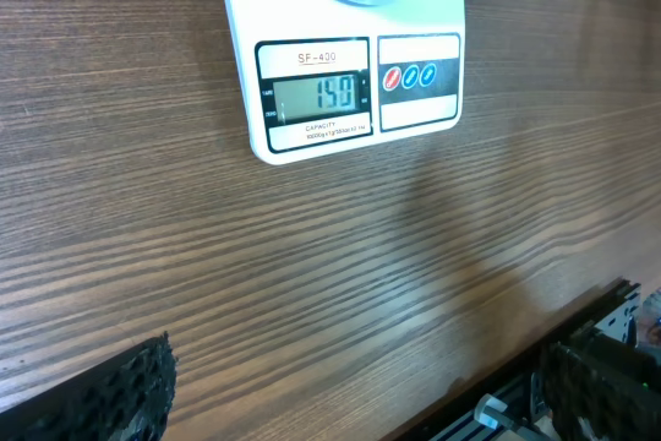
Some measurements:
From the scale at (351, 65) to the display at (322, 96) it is 1 inch.
